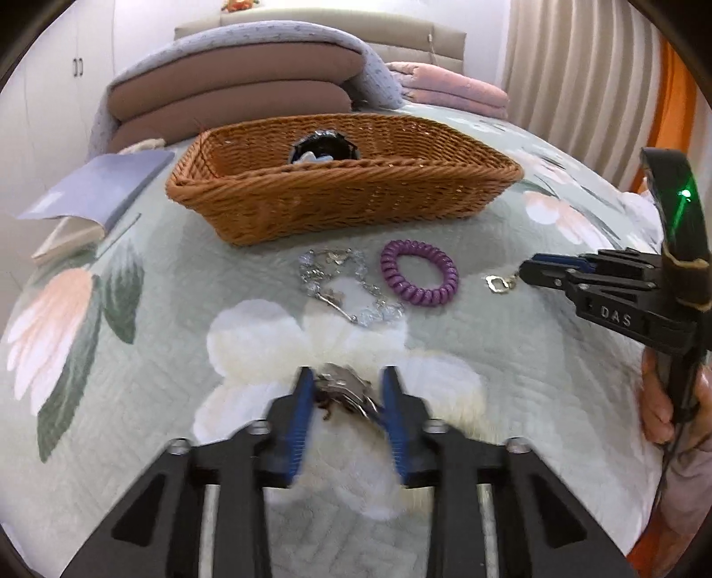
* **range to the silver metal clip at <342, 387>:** 118 millimeters.
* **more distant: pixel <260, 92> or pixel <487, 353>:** Pixel <260, 92>.
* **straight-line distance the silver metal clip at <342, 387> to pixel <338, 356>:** 22 millimeters.
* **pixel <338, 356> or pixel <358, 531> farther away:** Pixel <338, 356>.
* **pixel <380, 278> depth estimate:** 176 millimeters.
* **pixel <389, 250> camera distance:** 181 millimeters.
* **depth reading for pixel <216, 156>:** 232 millimeters.
